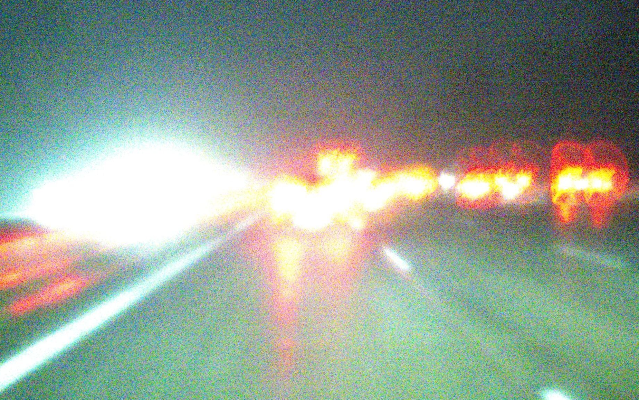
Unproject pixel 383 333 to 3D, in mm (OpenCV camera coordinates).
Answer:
(625, 1295, 11589)

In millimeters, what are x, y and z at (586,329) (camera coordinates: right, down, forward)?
(2691, 1299, 11930)

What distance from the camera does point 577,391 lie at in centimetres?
824

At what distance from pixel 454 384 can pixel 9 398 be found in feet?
10.3

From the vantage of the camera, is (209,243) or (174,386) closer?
(174,386)

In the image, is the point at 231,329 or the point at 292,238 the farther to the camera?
the point at 292,238

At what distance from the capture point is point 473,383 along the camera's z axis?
8.75m

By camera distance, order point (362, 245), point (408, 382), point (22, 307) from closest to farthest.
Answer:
point (408, 382)
point (22, 307)
point (362, 245)

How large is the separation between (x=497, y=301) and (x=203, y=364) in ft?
18.7

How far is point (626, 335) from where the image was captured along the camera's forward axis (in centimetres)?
1144

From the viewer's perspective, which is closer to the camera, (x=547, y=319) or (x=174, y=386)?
(x=174, y=386)

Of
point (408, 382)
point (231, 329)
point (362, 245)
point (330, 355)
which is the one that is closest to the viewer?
point (408, 382)

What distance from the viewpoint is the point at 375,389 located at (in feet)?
28.0

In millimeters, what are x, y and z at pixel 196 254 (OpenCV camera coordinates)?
(-2426, 1074, 23336)

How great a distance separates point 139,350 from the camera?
35.0 feet

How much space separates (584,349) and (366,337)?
6.67ft

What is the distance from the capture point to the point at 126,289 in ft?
50.2

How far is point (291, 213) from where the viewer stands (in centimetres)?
2915

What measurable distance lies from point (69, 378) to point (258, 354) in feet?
6.01

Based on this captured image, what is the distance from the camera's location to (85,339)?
11.4 metres

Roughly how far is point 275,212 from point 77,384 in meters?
20.5

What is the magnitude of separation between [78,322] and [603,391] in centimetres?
580

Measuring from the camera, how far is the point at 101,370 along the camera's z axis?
30.7ft
